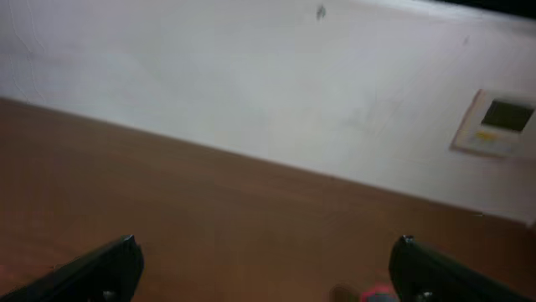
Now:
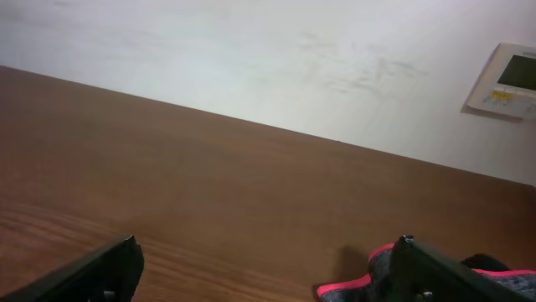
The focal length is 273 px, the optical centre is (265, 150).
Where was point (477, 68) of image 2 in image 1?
[461, 110]
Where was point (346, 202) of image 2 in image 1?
[338, 240]
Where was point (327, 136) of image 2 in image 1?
[321, 170]
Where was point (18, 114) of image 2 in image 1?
[24, 147]
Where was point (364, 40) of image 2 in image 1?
[356, 82]
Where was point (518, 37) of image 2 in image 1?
[496, 84]
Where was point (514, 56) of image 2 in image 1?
[494, 101]
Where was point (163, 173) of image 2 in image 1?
[162, 209]
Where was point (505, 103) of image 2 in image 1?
[488, 143]
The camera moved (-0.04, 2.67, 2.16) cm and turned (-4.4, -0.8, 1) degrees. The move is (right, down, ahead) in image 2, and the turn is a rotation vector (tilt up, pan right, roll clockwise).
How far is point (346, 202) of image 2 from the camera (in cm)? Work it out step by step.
In image 1: (338, 240)
Lens distortion: small
Without the rotation = (338, 240) rotated by (4.4, 0.8, -1) degrees = (342, 216)
Parallax in y = 216 - 202 = 14 px
Pixels from centre = 216 - 150 = 66 px
Depth = (focal length * move down - pixels from centre * move ahead) / parallax = (273 * 2.67 - 66 * 2.16) / 14 = (728.91 - 142.56) / 14 = 586.35 / 14 = 41.9 cm
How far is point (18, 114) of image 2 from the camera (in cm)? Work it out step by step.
In image 1: (24, 147)
Lens distortion: small
Without the rotation = (24, 147) rotated by (4.4, 0.8, -1) degrees = (30, 130)
Parallax in y = 130 - 114 = 16 px
Pixels from centre = 130 - 150 = -20 px
Depth = (focal length * move down - pixels from centre * move ahead) / parallax = (273 * 2.67 - (-20) * 2.16) / 16 = (728.91 - (-43.2)) / 16 = 772.11 / 16 = 48.3 cm
